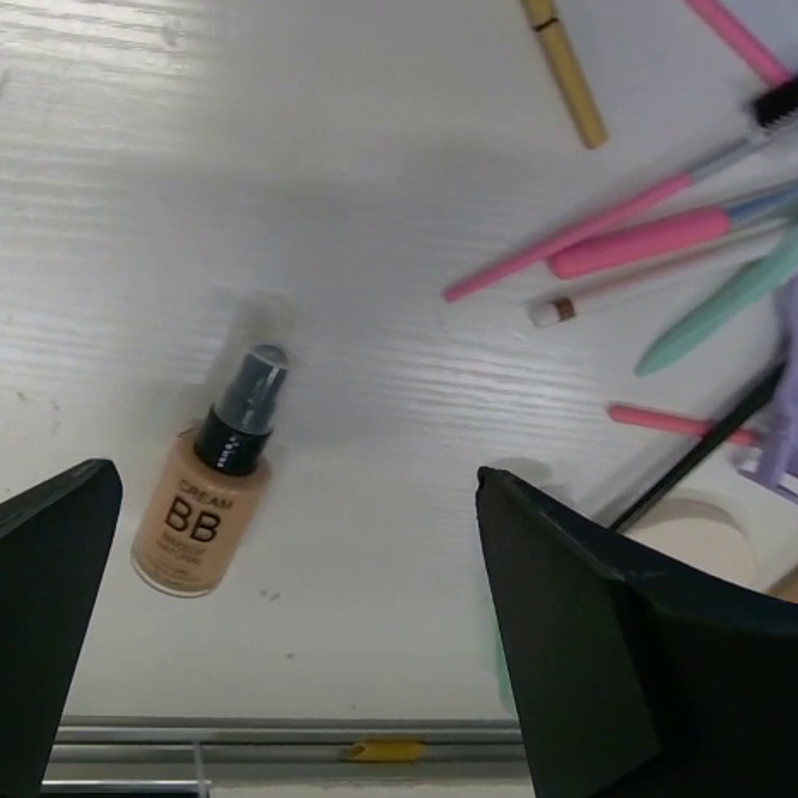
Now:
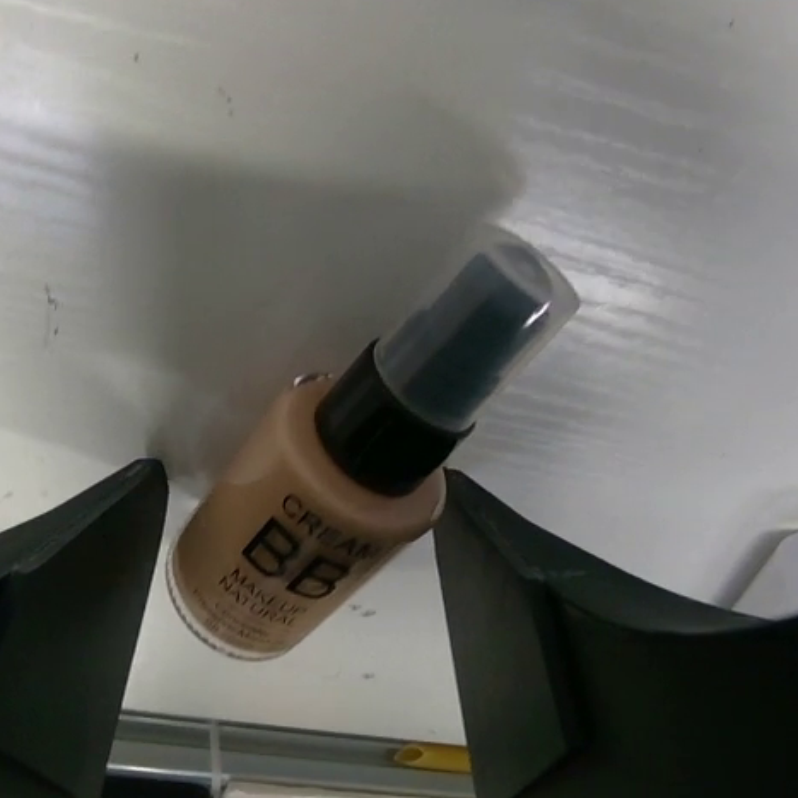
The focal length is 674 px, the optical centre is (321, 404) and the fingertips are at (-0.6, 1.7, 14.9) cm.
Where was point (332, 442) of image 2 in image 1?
[200, 452]
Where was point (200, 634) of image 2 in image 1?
[153, 585]
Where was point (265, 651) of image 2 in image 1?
[192, 590]
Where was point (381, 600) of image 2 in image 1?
[283, 584]
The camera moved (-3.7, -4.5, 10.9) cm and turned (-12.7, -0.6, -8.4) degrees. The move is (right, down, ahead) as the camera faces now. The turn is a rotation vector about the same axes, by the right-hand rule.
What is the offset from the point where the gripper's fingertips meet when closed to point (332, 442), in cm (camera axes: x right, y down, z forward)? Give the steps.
In image 1: (200, 452)
Lens distortion: small
With the camera's turn undone = (200, 452) rotated by (12.7, 0.6, 8.4) degrees = (211, 284)
Parallax in y = 284 - 442 = -158 px
Pixels from centre = 284 - 404 = -120 px
Depth = (focal length × move down - pixels from centre × move ahead) / parallax = (674 × (-4.5) - (-120) × 10.9) / (-158) = (-3033 - (-1308)) / (-158) = -1725 / (-158) = 10.9 cm
Right of the camera = (x - centre x) × depth / focal length = (332 - 321) × 10.9 / 674 = 0.2 cm
Down from the camera = (y - centre y) × depth / focal length = (442 - 404) × 10.9 / 674 = 0.6 cm
Offset = (right, down, depth) - fingertips = (0.2, 0.6, 10.9) - (-0.6, 1.7, 14.9) = (0.8, -1.1, -4.0) cm
Would the fingertips close on that exact spot? no
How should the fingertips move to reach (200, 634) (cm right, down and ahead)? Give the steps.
In image 1: (153, 585)
Lens distortion: small
With the camera's turn undone = (153, 585) rotated by (12.7, 0.6, 8.4) degrees = (152, 407)
Parallax in y = 407 - 634 = -227 px
Pixels from centre = 407 - 404 = 3 px
Depth = (focal length × move down - pixels from centre × move ahead) / parallax = (674 × (-4.5) - 3 × 10.9) / (-227) = (-3033 - 32.7) / (-227) = -3065.7 / (-227) = 13.5 cm
Right of the camera = (x - centre x) × depth / focal length = (200 - 321) × 13.5 / 674 = -2.4 cm
Down from the camera = (y - centre y) × depth / focal length = (634 - 404) × 13.5 / 674 = 4.6 cm
Offset = (right, down, depth) - fingertips = (-2.4, 4.6, 13.5) - (-0.6, 1.7, 14.9) = (-1.8, 2.9, -1.4) cm
Would the fingertips close on that exact spot? maybe
